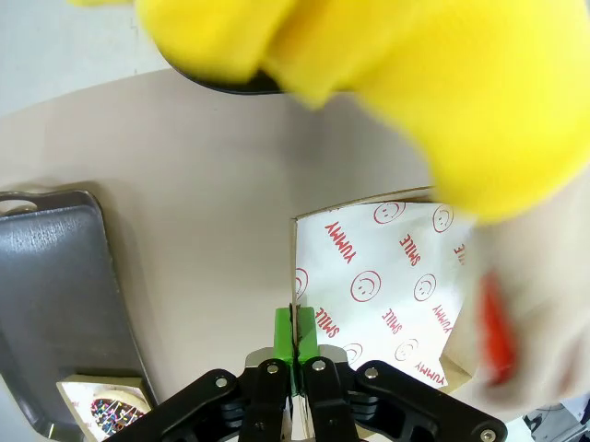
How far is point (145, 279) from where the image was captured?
330 millimetres

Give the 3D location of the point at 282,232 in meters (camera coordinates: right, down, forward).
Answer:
(-0.012, 0.007, 0.329)

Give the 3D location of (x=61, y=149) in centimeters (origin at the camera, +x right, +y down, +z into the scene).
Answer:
(-24.9, -8.1, 29.0)

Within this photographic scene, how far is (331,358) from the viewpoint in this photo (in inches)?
4.29

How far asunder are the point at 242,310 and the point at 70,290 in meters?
0.207

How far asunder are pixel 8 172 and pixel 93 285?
0.176 m

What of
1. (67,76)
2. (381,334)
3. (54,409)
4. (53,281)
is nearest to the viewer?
(381,334)

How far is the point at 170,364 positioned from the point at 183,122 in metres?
0.274

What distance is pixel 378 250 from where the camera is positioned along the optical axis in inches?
5.79

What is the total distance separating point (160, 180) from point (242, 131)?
0.307 feet

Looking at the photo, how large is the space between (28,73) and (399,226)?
411 millimetres

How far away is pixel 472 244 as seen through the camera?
0.519 ft

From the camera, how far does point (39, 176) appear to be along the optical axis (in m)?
0.293

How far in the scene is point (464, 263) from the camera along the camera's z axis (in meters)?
0.160

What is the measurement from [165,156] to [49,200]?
14.0 cm

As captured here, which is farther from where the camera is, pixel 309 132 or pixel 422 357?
pixel 309 132

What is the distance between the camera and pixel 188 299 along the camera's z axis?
13.36 inches

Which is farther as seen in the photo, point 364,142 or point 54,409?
point 54,409

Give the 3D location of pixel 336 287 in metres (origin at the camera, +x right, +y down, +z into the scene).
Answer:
(0.019, 0.028, 0.148)

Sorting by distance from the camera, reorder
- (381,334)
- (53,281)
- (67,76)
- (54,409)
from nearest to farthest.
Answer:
(381,334)
(67,76)
(53,281)
(54,409)

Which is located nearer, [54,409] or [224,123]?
[224,123]

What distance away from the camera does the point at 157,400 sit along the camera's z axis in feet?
1.205

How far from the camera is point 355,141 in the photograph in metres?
0.314
